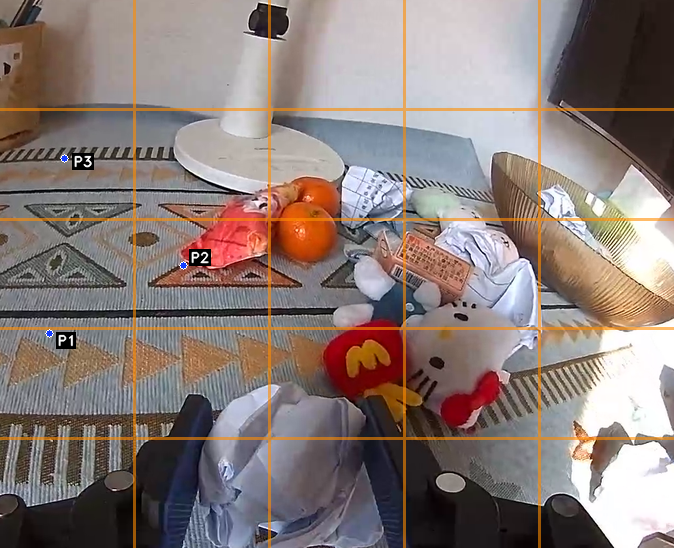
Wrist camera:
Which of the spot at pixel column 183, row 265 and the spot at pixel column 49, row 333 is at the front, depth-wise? The spot at pixel column 49, row 333 is closer.
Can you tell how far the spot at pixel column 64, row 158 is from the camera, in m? Depth: 0.276 meters.
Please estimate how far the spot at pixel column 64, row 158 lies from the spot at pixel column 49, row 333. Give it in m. Around 0.207 meters.
